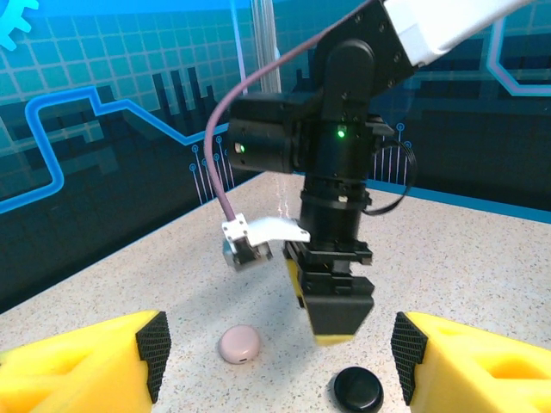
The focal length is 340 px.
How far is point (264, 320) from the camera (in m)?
0.445
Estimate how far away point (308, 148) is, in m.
0.290
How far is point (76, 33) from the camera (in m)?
0.542
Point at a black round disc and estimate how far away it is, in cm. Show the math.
Pixel: (356, 387)
Endpoints: (333, 389), (382, 389)
Apparent size = 382 - 333 = 49 px
Real size ≈ 4.7 cm
Distance from the camera = focal length * real size / apparent size = 340 * 4.7 / 49 = 32.6 cm
